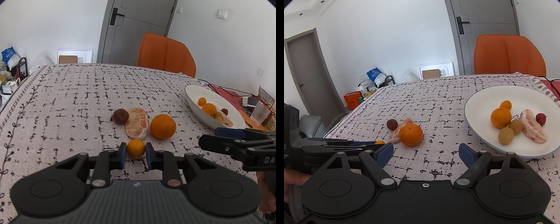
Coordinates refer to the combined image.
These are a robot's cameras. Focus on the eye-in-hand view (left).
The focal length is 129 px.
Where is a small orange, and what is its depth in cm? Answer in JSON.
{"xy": [136, 148], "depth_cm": 14.0}
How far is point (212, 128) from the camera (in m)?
0.257
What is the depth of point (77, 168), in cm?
6.9
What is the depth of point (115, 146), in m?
0.176
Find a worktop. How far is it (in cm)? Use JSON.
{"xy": [77, 103], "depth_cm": 22.2}
